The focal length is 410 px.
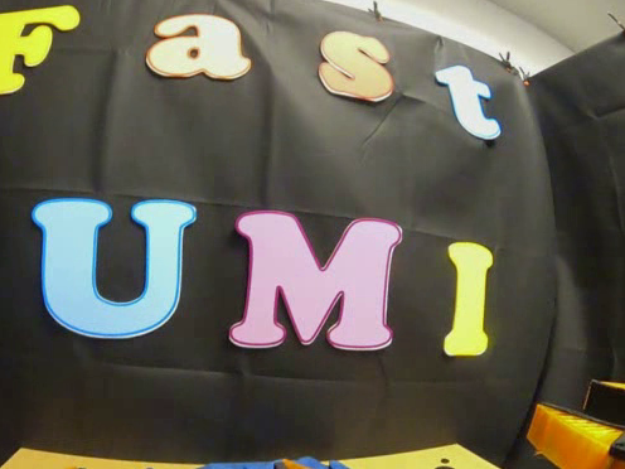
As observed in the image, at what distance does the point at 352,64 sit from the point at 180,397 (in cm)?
104.4

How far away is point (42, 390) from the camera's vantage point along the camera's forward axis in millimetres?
655

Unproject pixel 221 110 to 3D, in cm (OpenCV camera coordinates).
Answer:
(-18.4, -32.1, 85.7)

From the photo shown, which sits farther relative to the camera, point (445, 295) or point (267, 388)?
point (445, 295)

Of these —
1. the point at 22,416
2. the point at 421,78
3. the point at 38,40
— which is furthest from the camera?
the point at 421,78

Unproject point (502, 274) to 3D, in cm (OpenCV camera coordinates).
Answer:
(52.8, 9.4, 101.6)

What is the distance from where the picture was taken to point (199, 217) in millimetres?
799

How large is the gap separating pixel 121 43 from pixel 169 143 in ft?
1.118

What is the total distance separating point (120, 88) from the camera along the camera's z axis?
2.597 feet

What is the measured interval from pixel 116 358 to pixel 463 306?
82.7 centimetres

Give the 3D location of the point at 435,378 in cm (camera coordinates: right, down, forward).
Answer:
(32.4, 37.2, 90.6)

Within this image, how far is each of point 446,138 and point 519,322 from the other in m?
0.584

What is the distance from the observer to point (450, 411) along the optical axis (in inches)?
36.08

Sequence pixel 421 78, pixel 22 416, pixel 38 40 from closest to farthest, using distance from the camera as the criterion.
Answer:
1. pixel 22 416
2. pixel 38 40
3. pixel 421 78

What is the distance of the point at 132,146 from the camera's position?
0.782m

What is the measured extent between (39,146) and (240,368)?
706 mm

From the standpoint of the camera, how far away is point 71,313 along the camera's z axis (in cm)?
68.9

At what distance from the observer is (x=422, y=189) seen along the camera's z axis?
3.240ft

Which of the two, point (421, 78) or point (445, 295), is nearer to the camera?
point (445, 295)

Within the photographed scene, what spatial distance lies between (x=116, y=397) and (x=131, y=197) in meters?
0.491

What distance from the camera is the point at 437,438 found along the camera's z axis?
2.968 feet

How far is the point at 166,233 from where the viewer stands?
2.519 ft
